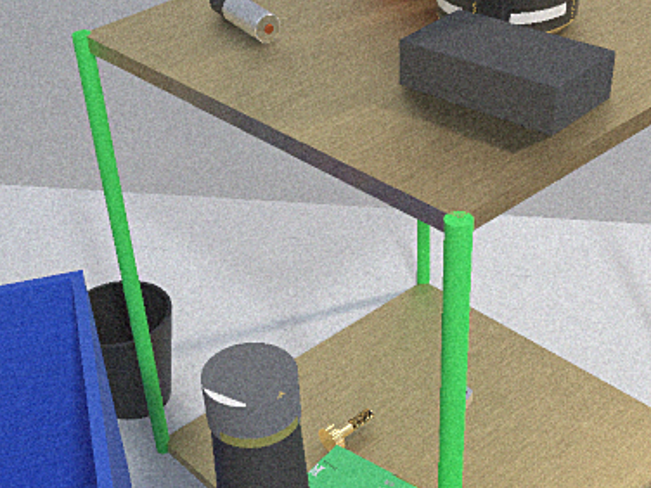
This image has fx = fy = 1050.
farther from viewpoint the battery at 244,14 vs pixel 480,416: Pixel 480,416
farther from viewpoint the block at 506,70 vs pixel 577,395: Pixel 577,395
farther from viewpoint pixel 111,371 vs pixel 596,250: Pixel 596,250
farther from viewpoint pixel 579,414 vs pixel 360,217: Pixel 360,217
